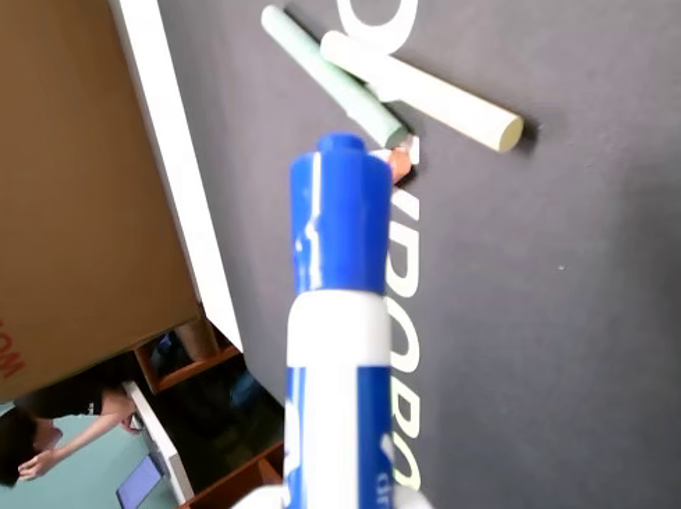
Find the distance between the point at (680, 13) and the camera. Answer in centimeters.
9.4 cm or so.
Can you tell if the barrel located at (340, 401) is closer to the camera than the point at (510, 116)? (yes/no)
Yes.
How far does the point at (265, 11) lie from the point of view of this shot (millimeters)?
It's 195 mm away.
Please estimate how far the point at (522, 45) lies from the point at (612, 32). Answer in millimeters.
22 mm
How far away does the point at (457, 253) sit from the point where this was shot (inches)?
It's roughly 6.5 in from the lens.
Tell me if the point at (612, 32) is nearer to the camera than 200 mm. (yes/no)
Yes.
